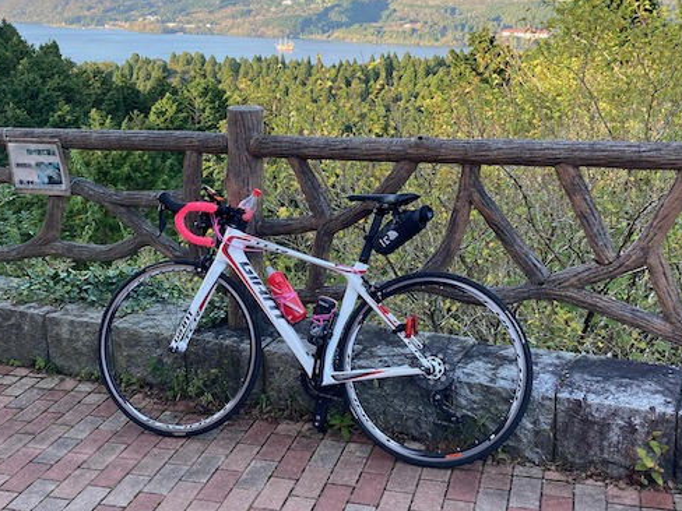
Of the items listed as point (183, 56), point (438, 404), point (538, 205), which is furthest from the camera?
point (183, 56)

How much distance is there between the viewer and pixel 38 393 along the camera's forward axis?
176 inches

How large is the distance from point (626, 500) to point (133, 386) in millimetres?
2421

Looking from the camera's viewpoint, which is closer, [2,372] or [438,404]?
[438,404]

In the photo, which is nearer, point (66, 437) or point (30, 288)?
point (66, 437)

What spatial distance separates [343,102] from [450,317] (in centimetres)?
436

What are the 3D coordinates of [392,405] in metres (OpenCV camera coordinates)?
(0.23, 0.68, 3.96)

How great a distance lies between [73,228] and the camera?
27638mm

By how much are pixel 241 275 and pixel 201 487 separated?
0.95 metres

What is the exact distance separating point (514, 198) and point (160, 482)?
349cm

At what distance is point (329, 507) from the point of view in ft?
11.1

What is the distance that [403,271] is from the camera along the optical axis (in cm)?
656

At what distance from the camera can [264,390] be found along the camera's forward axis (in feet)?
13.9

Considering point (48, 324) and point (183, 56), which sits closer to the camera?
point (48, 324)

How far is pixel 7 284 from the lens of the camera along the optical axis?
17.1 ft

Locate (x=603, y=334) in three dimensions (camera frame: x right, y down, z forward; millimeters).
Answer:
(1592, 478, 5381)

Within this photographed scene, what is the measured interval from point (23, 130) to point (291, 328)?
1955 mm

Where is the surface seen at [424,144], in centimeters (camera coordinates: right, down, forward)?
(37, -50, 386)

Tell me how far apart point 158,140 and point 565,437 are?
7.89 ft

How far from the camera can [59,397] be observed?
4.42 meters

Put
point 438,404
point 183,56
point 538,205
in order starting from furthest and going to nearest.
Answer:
point 183,56, point 538,205, point 438,404

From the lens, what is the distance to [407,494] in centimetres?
351

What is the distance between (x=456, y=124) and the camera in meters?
8.29
